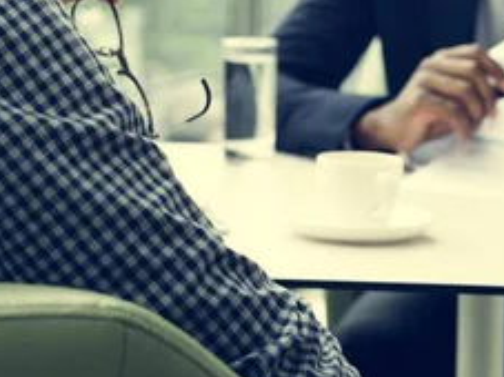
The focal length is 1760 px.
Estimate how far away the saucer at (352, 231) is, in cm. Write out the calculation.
Edges: (298, 237), (431, 219)
True span ≈ 13.5 cm
Span in the image = √((431 - 298)² + (237 - 219)²) = 134 px
Depth = focal length · true span / span in the image = 1760 · 13.5 / 134 = 177.3 cm
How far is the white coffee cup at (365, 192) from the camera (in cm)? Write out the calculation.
Edges: (315, 175), (404, 175)
True span ≈ 9.0 cm
Span in the image = 404 - 315 = 89 px
Depth = focal length · true span / span in the image = 1760 · 9.0 / 89 = 178.0 cm
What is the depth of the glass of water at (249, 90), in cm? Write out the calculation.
Edges: (248, 36), (251, 157)
True span ≈ 15.4 cm
Span in the image = √((251 - 248)² + (157 - 36)²) = 121 px
Depth = focal length · true span / span in the image = 1760 · 15.4 / 121 = 224.0 cm
